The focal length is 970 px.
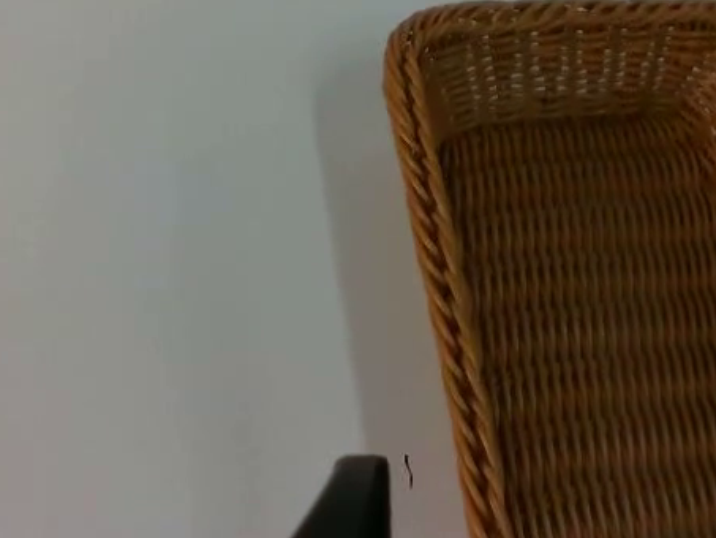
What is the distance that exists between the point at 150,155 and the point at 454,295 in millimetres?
165

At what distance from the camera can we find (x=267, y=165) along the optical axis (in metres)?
0.441

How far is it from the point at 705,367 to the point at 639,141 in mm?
114

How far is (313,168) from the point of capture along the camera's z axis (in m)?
0.443

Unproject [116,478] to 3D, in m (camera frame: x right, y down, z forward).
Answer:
(-0.090, 0.078, 0.372)

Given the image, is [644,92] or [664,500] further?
[644,92]

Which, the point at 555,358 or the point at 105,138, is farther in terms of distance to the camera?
the point at 105,138

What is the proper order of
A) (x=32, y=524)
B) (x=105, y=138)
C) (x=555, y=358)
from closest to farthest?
(x=32, y=524), (x=555, y=358), (x=105, y=138)

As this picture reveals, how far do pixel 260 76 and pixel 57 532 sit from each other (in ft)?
0.723

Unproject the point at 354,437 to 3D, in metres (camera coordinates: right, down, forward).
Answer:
(-0.001, 0.067, 0.388)

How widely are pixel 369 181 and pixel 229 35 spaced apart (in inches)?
4.01

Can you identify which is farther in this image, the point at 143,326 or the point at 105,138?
the point at 105,138

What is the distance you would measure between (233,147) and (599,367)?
0.189m

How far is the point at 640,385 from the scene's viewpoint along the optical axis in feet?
1.301

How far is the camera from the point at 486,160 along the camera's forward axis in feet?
1.436

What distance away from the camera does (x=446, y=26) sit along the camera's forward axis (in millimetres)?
401

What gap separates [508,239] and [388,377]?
0.264 feet

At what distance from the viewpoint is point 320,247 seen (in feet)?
1.394

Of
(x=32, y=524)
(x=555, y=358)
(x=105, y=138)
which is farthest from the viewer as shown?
(x=105, y=138)

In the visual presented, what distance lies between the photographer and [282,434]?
38.6cm

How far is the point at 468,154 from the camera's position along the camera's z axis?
439mm

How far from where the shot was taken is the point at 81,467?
14.65 inches

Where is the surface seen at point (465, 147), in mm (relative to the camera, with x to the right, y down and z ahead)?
(49, -55, 440)
